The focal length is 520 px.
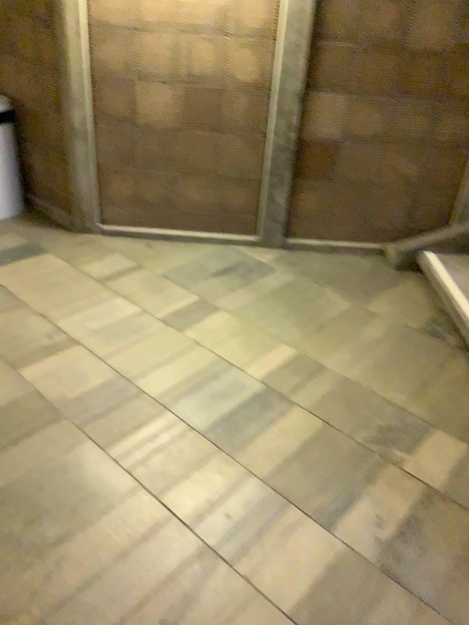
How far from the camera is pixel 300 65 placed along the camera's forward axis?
2.85m

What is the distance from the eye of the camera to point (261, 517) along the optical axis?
167 centimetres

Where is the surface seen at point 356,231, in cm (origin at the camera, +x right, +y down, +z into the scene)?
(79, -47, 336)

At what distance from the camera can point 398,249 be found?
334cm

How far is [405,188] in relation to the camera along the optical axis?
319 cm

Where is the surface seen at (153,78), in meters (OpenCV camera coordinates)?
(-0.44, -1.27, 2.91)

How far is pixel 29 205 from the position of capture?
3.65 metres

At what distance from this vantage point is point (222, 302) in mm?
2787

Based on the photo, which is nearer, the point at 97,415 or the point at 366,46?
the point at 97,415

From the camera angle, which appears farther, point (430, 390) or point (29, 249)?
point (29, 249)

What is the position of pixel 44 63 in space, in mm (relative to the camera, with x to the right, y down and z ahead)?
(-1122, -1434, 3094)

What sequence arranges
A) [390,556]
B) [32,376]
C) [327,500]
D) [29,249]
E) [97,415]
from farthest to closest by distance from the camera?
[29,249]
[32,376]
[97,415]
[327,500]
[390,556]

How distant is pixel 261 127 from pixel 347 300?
1118mm

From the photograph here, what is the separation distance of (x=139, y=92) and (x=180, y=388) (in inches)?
69.4

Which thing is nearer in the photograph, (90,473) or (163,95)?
(90,473)

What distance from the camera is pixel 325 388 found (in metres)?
2.24

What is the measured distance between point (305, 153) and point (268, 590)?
239 centimetres

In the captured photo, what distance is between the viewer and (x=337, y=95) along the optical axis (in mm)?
2938

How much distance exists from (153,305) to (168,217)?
2.79 ft

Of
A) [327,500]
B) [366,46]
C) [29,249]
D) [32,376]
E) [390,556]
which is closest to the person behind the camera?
[390,556]

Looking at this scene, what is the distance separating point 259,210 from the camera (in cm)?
330

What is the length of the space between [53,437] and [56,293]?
3.45 feet

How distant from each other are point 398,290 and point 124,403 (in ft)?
5.77
